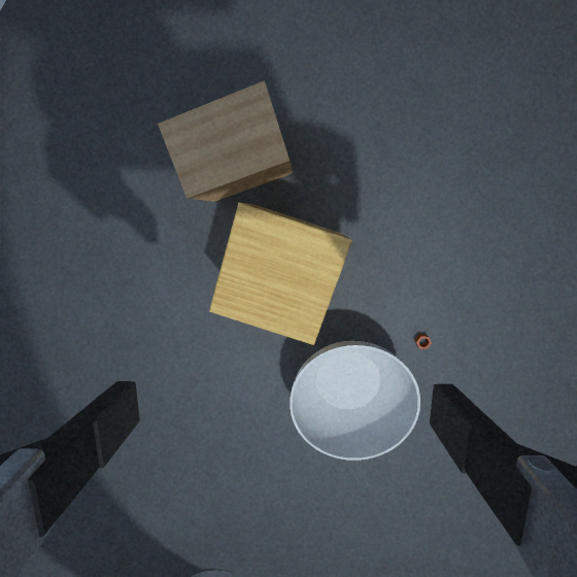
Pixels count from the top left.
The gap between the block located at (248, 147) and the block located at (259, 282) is 0.5 inches.
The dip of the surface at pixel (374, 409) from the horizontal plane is 43°.
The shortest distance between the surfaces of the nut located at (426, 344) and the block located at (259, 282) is 3.1 inches.
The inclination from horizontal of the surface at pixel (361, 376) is 0°.
